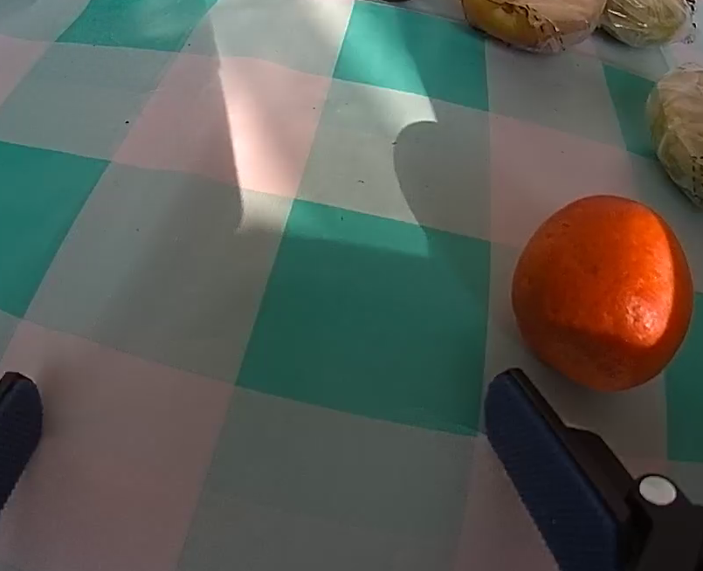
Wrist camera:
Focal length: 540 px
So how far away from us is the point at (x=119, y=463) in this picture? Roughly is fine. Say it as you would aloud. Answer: one hundred six millimetres
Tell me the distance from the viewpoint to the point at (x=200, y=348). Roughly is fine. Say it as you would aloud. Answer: one hundred twenty-three millimetres
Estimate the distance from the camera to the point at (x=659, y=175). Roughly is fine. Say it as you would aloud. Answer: one hundred ninety-six millimetres
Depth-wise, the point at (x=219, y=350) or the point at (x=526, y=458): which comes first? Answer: the point at (x=526, y=458)
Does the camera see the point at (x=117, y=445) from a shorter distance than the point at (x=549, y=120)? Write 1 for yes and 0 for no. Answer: 1
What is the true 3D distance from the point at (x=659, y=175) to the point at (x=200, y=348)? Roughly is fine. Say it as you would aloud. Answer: one hundred ninety millimetres
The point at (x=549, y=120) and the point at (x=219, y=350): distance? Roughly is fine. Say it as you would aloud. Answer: one hundred fifty-four millimetres
